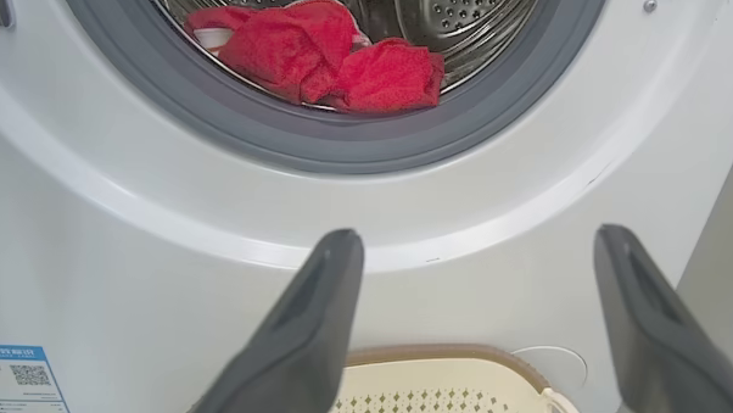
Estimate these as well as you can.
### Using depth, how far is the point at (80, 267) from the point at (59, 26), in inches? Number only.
6.7

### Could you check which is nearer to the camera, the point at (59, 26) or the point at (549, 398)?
point at (59, 26)

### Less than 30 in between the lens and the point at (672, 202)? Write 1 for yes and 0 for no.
1

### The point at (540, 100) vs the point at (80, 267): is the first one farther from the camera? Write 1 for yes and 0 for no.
0

